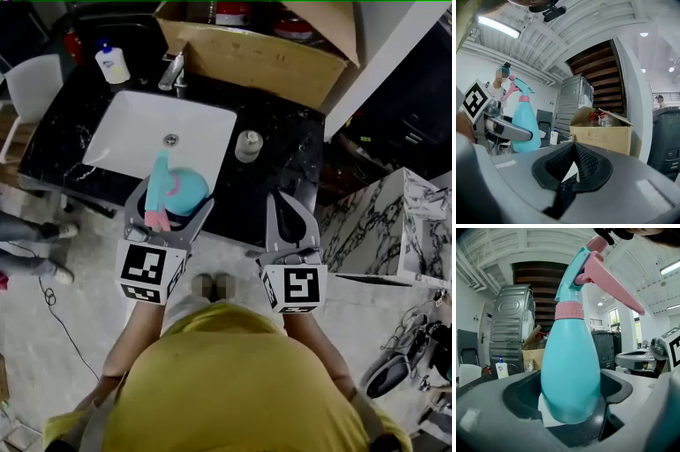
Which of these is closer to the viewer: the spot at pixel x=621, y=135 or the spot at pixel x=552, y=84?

the spot at pixel x=621, y=135

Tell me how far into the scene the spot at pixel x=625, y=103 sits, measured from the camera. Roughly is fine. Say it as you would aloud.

one hundred seventy-six centimetres

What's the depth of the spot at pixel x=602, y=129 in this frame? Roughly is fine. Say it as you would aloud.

forty-one centimetres

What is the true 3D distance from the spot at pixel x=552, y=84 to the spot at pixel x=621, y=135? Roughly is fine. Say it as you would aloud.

two hundred seventy-six centimetres

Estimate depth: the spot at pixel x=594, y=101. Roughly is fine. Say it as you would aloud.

two hundred fourteen centimetres

